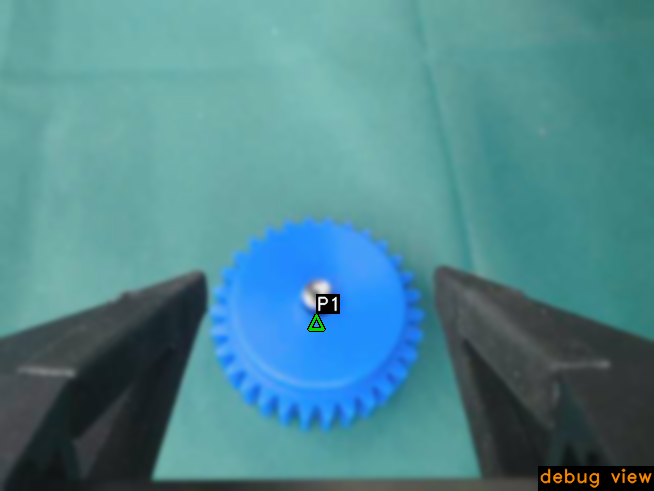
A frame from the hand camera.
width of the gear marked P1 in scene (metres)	0.091
